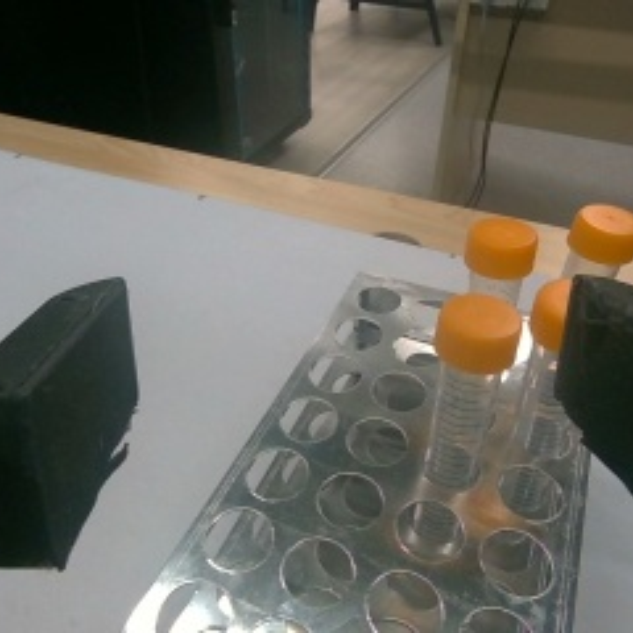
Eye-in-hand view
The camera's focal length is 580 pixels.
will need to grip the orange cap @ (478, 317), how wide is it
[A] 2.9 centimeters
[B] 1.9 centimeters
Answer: B
